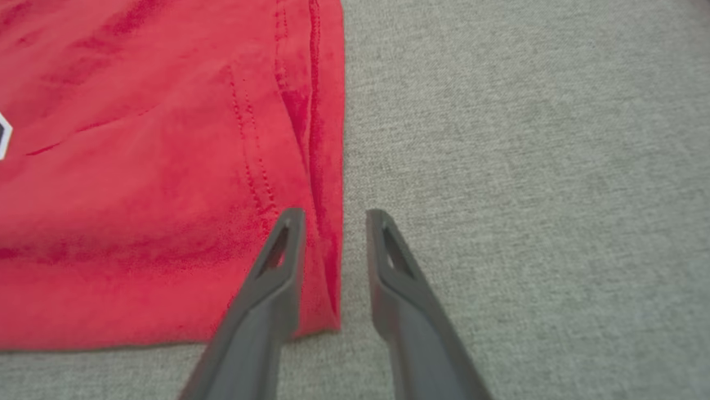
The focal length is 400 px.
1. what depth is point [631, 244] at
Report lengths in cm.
11.4
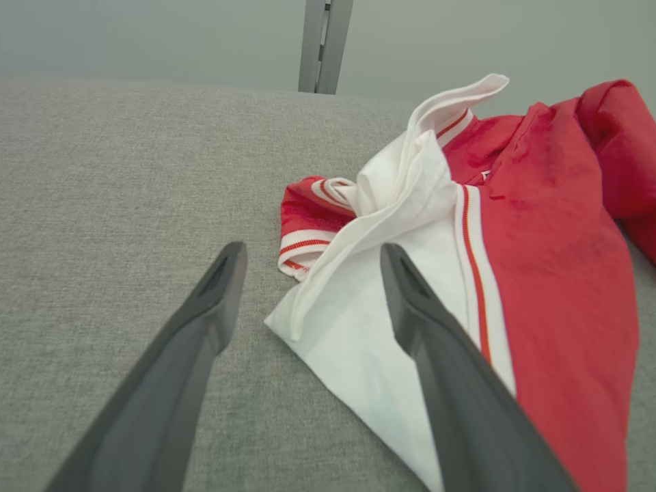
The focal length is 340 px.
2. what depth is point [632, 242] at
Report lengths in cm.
22.7
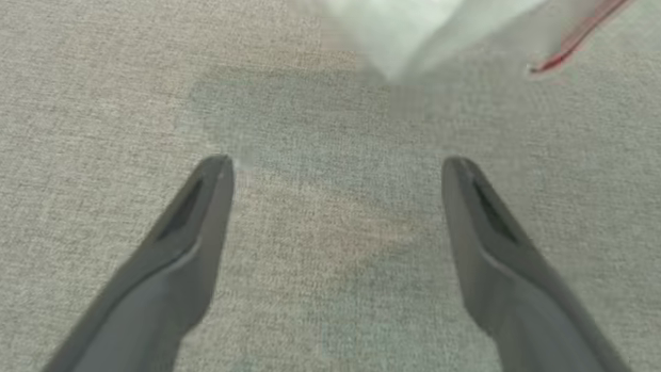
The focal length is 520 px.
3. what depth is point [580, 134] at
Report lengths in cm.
22.7
